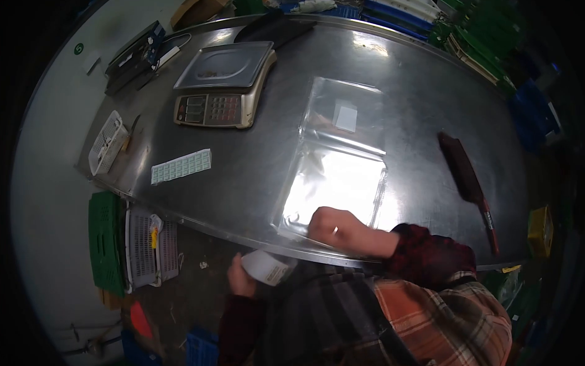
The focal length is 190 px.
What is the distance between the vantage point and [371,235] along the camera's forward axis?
0.294 m

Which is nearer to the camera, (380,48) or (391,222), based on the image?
(391,222)

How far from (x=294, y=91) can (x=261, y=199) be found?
0.380 meters

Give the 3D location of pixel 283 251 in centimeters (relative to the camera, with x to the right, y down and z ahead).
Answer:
(-2.2, 16.7, 44.7)

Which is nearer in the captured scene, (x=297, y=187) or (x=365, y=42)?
(x=297, y=187)

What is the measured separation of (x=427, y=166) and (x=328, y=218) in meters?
0.461

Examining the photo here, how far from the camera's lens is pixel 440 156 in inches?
20.03

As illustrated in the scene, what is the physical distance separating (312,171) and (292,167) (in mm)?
58

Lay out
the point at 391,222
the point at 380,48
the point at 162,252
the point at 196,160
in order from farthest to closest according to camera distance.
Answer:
the point at 162,252 → the point at 380,48 → the point at 196,160 → the point at 391,222

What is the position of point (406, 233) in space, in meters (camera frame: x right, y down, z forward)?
(0.196, 0.086, 0.276)

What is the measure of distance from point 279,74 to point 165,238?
4.166ft

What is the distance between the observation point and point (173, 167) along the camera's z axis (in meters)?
0.568

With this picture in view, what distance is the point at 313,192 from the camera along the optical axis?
1.671 feet

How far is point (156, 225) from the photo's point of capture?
99.1 centimetres

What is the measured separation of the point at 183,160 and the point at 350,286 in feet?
1.995

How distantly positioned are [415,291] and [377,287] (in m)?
0.059

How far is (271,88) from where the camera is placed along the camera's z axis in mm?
615

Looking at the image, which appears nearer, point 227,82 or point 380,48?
point 227,82

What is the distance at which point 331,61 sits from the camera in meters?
0.643

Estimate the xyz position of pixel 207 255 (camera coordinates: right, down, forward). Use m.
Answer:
(-0.641, 0.540, 1.245)

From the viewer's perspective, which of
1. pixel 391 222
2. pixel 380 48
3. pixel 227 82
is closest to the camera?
pixel 391 222

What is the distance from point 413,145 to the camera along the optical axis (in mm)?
522

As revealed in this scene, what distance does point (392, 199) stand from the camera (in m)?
0.484
